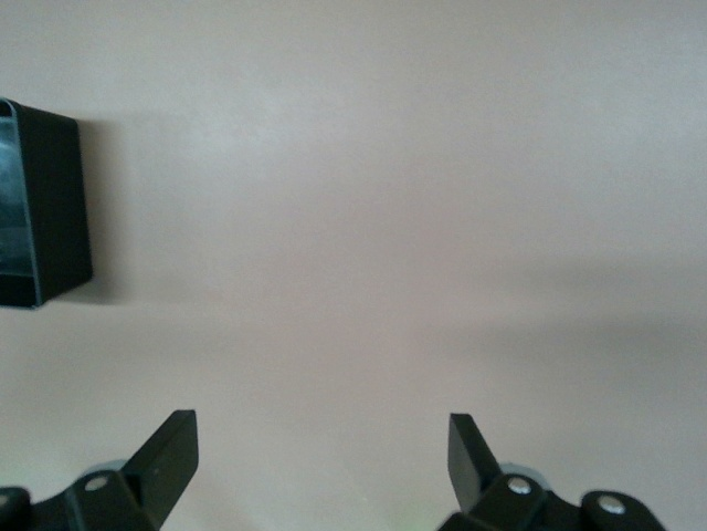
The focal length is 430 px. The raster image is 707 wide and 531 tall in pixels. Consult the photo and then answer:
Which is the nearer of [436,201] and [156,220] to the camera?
[436,201]

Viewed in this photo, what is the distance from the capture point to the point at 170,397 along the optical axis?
63.4cm

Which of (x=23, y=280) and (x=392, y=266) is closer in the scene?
(x=392, y=266)

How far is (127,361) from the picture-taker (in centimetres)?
62.9

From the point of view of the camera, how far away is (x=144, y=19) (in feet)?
1.70

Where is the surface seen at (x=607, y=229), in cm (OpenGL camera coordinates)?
(29.8, 4.5, -50.5)

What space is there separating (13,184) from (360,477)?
634 mm

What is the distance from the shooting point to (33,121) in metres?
0.48

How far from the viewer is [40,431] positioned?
68.0cm

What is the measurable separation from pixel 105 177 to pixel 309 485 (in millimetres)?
525

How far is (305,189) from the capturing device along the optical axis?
540mm

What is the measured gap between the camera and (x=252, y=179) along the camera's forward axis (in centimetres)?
54.6

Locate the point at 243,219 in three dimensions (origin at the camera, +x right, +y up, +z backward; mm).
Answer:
(-147, 62, -559)

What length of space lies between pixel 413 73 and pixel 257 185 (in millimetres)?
233

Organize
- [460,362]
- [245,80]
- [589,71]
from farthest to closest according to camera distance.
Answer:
[460,362], [245,80], [589,71]

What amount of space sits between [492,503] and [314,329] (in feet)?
1.61

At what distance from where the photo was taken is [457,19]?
0.48 metres
